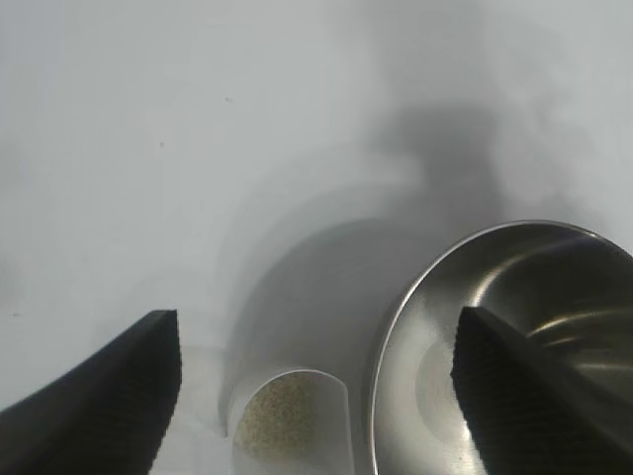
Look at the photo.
The distance from the camera to the spot at column 350, row 279 is 354 mm.
The spot at column 316, row 288 has a depth from the camera of 346 mm.
Between the spot at column 565, row 40 and the spot at column 95, row 237, the nearer to the camera turns out to be the spot at column 95, row 237.
As the crow flies, the spot at column 316, row 288 to the spot at column 565, row 40 is 305 mm.
Relative to the camera, the spot at column 150, row 109 sits at a depth of 335 mm.
The Euclidean distance from the spot at column 150, row 109 to the spot at column 3, row 39 measures 95 mm.
